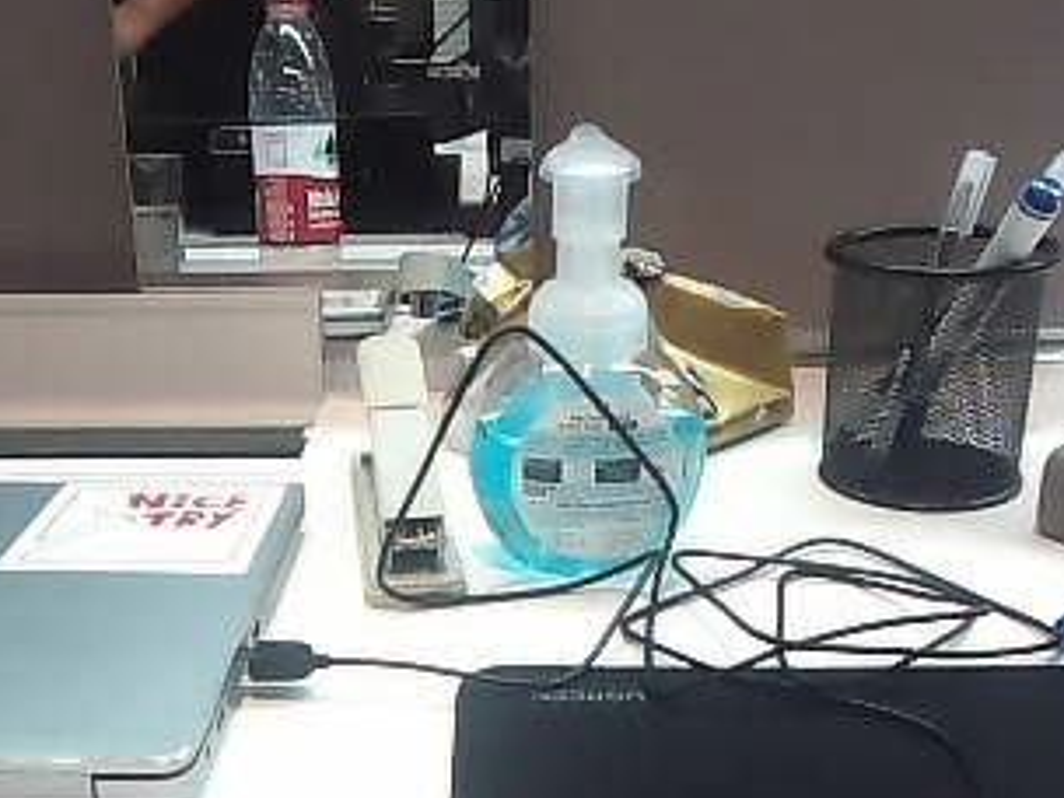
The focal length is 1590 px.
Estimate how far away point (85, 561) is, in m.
0.571
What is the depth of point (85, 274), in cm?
82.0
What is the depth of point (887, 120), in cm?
76.3
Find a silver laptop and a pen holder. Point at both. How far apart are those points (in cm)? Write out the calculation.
Silver laptop: at (40, 635), depth ≈ 51.4 cm
Pen holder: at (932, 344), depth ≈ 62.8 cm
Gap across the image ≈ 34.3 cm
Depth gap = 62.8 − 51.4 = 11.4 cm
Distance = √(gap across the image² + depth gap²) = √(34.3² + 11.4²) = 36.1 cm
